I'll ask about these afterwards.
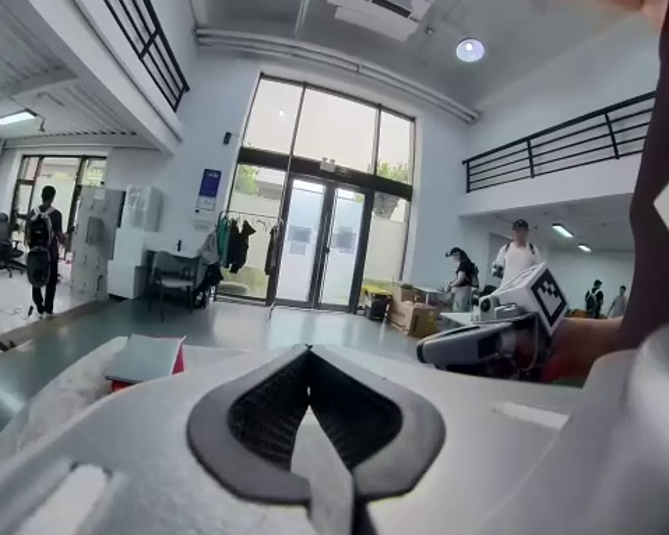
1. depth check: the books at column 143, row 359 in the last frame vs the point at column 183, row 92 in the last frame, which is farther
the point at column 183, row 92 in the last frame
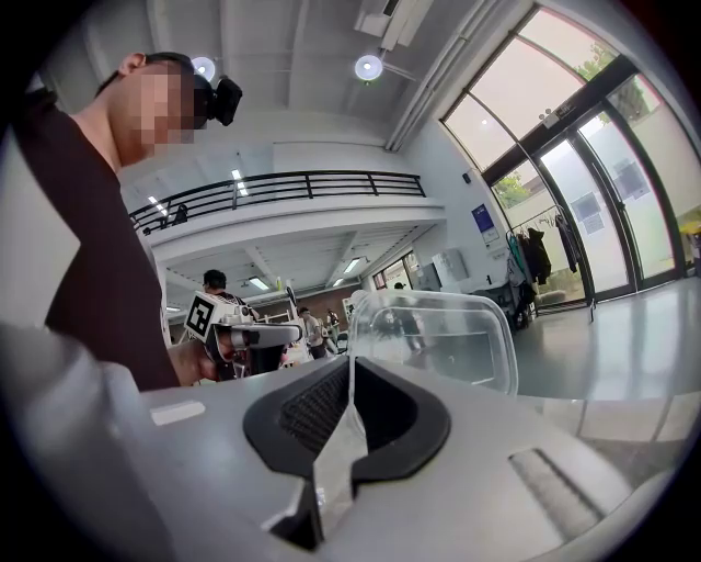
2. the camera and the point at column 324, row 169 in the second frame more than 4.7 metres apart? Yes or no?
no
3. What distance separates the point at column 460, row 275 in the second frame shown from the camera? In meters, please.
about 2.89 metres
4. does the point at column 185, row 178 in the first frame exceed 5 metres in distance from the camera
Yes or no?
no
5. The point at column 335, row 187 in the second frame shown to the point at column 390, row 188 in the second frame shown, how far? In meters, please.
about 1.21 metres
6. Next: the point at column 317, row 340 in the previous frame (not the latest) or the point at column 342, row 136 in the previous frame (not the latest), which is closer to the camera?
the point at column 317, row 340 in the previous frame (not the latest)
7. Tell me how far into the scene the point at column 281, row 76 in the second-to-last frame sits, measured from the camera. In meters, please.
about 3.06 metres
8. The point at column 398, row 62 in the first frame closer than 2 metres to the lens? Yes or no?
no
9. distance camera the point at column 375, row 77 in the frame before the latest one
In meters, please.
about 3.13 metres
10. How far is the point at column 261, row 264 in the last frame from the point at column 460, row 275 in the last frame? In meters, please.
about 4.05 metres
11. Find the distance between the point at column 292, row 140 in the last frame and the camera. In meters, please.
about 2.95 metres
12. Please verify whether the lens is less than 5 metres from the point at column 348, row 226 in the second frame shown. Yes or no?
yes
